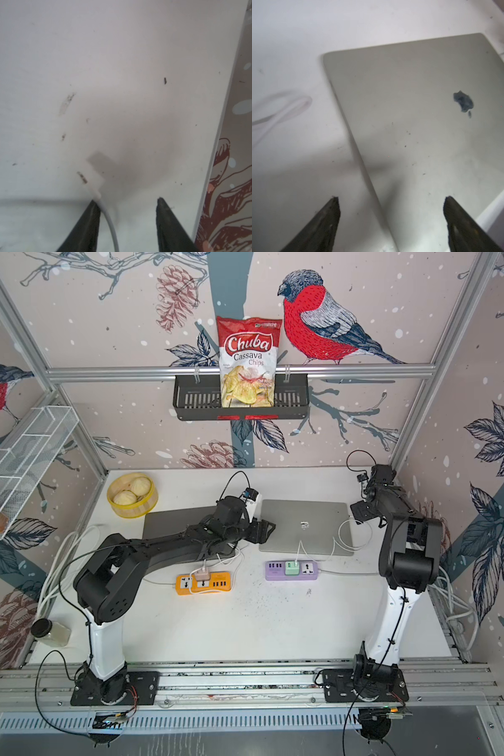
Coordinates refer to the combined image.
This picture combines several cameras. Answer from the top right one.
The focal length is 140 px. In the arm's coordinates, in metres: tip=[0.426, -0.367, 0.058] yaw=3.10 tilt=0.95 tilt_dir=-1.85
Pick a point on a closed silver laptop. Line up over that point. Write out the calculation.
Closed silver laptop: at (429, 122)
Where the gripper would land: (379, 201)
Gap right in the image ≈ 0.055 m
Gap up in the image ≈ 0.075 m
Image right, in the arm's axes = (cos(yaw), sin(yaw)) = (cos(3.10), sin(3.10)) = (-0.999, 0.042)
Image up, in the arm's axes = (-sin(yaw), cos(yaw)) = (-0.042, -0.999)
Move = gap right · image right + gap up · image up = 0.055 · (-0.999, 0.042) + 0.075 · (-0.042, -0.999) = (-0.058, -0.073) m
Goal = tip + move = (0.426, -0.367) + (-0.058, -0.073) = (0.368, -0.440) m
Length of the move = √((-0.058)² + (-0.073)²) = 0.093 m
Already lined up (within 0.02 m)? 0.093 ≥ 0.02, so no
